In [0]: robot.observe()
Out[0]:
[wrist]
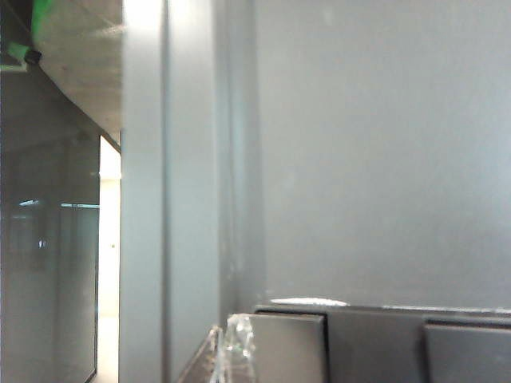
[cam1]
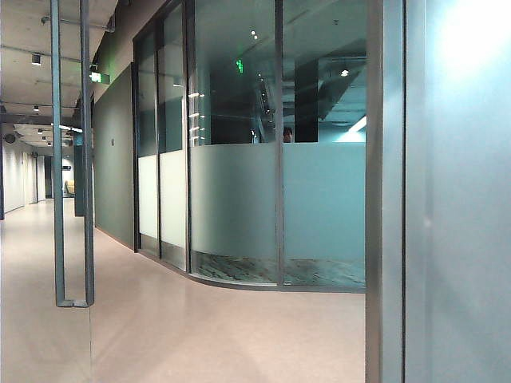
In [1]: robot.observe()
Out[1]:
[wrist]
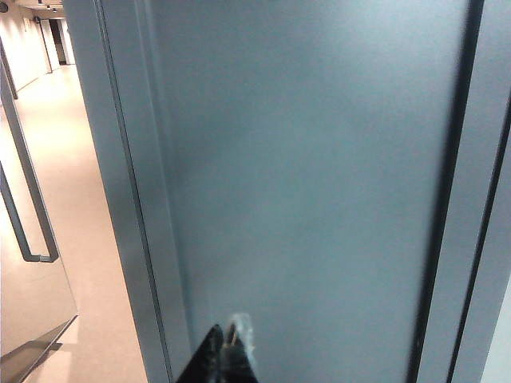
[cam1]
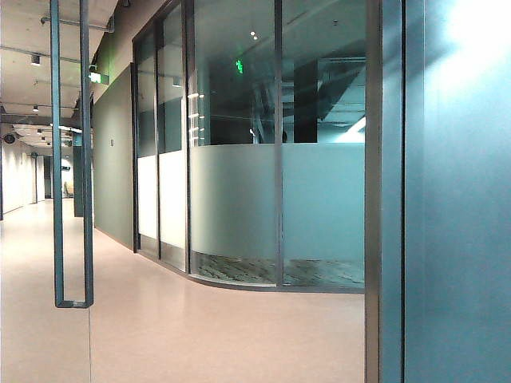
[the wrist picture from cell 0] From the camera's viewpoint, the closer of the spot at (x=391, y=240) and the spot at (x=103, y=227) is the spot at (x=391, y=240).
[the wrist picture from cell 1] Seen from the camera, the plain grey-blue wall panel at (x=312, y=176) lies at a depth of 278 mm.
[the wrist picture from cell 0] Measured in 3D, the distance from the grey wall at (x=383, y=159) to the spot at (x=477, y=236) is 36 mm.
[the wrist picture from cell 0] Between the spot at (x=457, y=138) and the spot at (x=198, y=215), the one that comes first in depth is the spot at (x=457, y=138).
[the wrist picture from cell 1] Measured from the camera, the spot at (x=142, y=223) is 301 mm away.
